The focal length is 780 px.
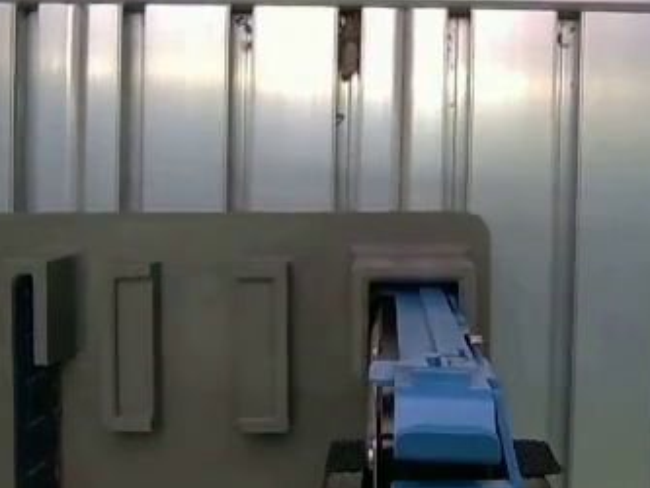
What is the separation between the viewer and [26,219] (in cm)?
28.7

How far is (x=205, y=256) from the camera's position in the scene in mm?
280

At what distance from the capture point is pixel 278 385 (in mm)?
275

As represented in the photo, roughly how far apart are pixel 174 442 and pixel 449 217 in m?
0.127

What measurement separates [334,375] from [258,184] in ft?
0.244

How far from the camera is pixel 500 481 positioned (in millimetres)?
129

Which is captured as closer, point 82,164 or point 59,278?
point 59,278

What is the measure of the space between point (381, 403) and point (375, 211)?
0.437 feet

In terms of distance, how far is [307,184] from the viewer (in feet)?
0.937

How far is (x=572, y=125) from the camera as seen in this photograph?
0.277 m

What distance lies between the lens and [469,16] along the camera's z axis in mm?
277

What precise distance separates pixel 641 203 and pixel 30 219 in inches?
8.73

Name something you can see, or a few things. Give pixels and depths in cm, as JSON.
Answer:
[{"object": "carrier", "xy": [438, 383], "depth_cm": 14.2}, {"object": "memory stick", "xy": [40, 424], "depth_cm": 27.8}]

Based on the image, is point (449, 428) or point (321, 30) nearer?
point (449, 428)

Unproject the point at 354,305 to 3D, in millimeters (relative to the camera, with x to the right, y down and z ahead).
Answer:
(10, 19, 250)

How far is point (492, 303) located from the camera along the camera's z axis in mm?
284

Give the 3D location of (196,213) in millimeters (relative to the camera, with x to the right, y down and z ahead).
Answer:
(-45, -11, 279)
